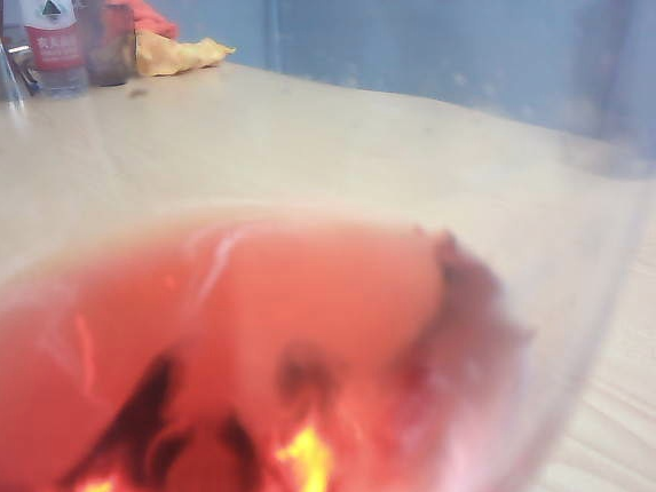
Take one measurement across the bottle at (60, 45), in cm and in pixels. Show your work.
True size ≈ 6.2 cm
Opposite edges: (32, 51), (79, 41)
Apparent size = √((79 − 32)² + (51 − 41)²) = 48 px
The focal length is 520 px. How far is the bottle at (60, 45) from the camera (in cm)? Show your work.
Depth = focal length × true size / apparent size = 520 × 6.2 / 48 = 67.2 cm
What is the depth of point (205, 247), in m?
0.36
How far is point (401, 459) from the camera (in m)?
0.20
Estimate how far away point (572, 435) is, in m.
0.22
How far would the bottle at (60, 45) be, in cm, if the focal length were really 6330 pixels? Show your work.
Depth = focal length × true size / apparent size = 6330 × 6.2 / 48 = 817.6 cm
